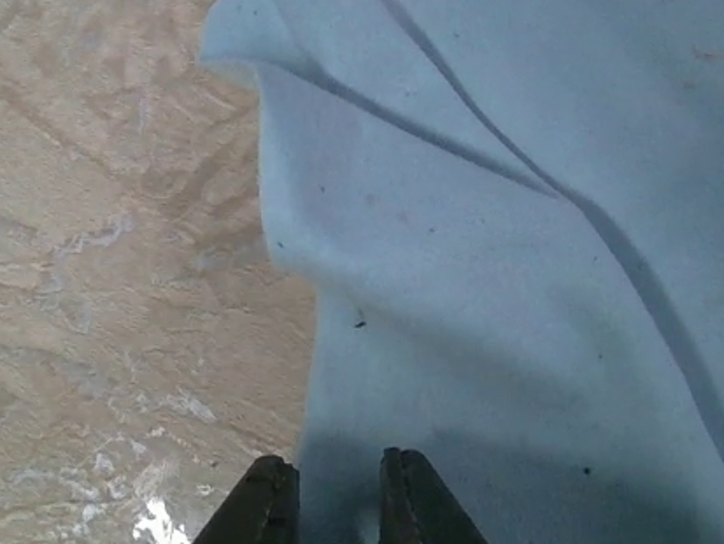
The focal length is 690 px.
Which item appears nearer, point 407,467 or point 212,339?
point 407,467

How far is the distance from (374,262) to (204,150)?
36 mm

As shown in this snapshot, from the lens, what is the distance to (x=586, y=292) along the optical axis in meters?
0.10

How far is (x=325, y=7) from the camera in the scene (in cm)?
11.4

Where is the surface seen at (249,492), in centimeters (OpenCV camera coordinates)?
(-1.3, 2.5, 7.9)

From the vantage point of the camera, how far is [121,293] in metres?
0.11

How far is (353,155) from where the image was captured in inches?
4.21

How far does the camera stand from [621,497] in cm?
9.2

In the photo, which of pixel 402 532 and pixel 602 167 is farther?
pixel 602 167

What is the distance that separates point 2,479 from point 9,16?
0.08 metres

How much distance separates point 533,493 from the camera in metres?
0.10

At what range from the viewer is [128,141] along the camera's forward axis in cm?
11.7

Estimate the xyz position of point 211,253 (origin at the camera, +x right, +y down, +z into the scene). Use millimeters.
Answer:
(-24, -3, 110)

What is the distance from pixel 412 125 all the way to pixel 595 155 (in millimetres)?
28

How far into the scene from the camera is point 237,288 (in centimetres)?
10.8

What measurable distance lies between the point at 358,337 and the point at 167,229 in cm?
3.7

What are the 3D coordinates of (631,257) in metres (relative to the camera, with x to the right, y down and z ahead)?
(0.038, -0.002, 0.099)

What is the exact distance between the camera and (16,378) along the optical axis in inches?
4.39

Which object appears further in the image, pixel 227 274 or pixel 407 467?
pixel 227 274
